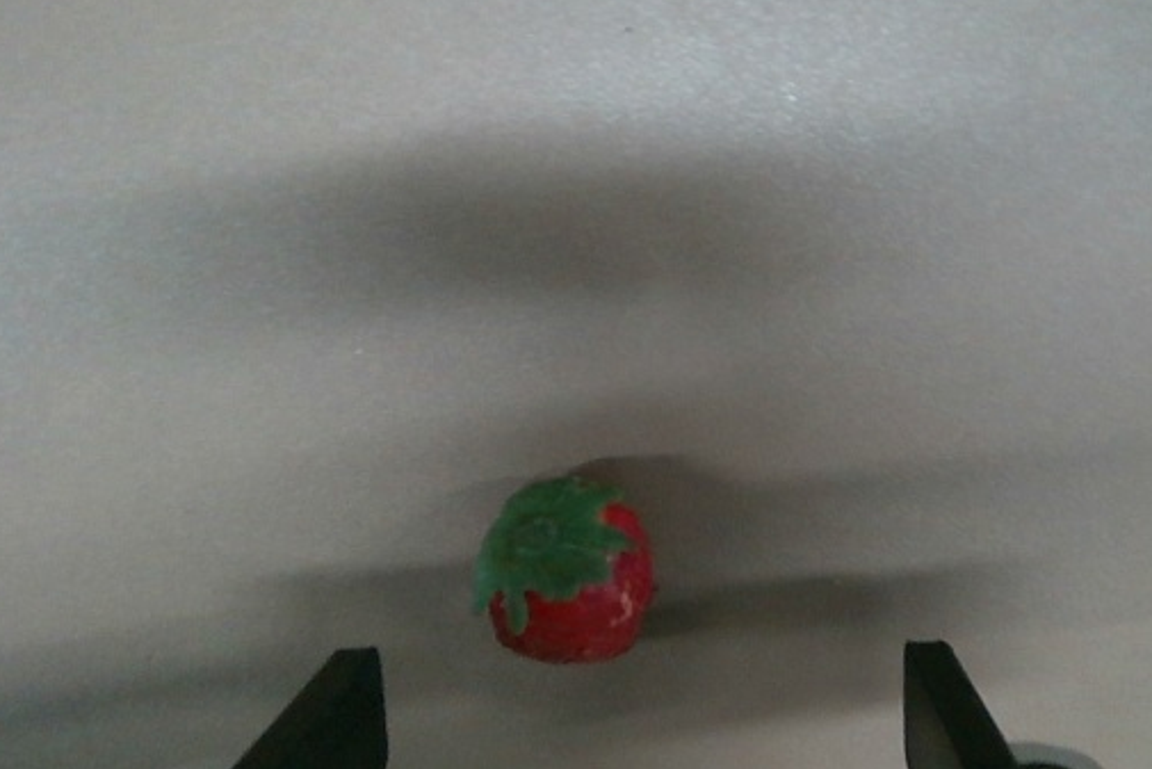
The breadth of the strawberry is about 31 millimeters.
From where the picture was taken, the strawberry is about 151 millimeters away.
